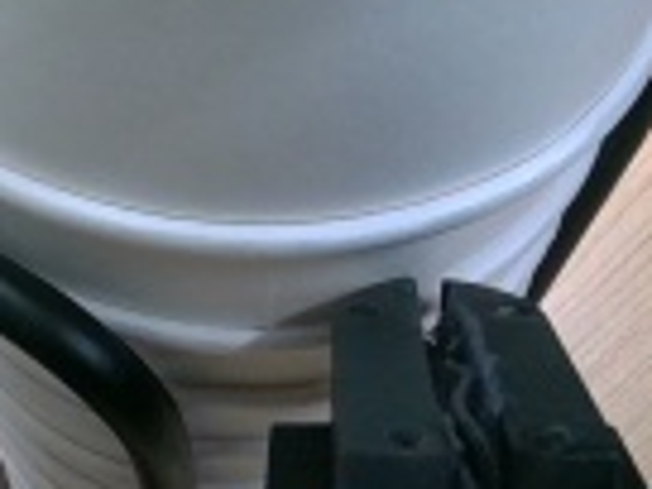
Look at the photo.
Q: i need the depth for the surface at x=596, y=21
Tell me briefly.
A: I'd estimate 9.6 centimetres.
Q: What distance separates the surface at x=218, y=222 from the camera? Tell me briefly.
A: Around 8.3 centimetres.
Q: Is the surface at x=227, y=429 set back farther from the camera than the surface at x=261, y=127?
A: yes
